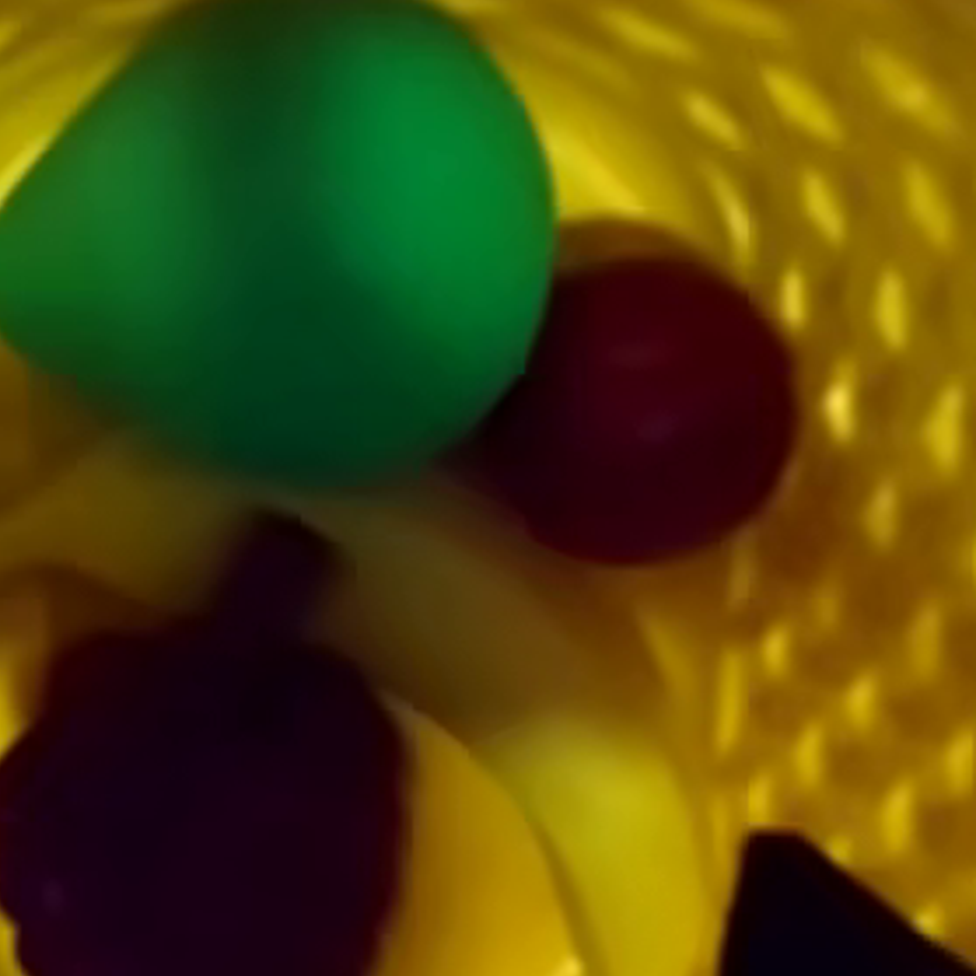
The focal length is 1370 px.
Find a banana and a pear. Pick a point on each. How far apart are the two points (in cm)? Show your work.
Banana: at (582, 767), depth ≈ 21.0 cm
Pear: at (285, 225), depth ≈ 15.2 cm
Difference across the image ≈ 8.1 cm
Depth difference = 21.0 − 15.2 = 5.8 cm
Total distance = √(difference across the image² + depth difference²) = √(8.1² + 5.8²) = 10.0 cm
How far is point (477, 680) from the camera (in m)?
0.206
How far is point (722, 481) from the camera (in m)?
0.190
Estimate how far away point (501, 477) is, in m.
0.195
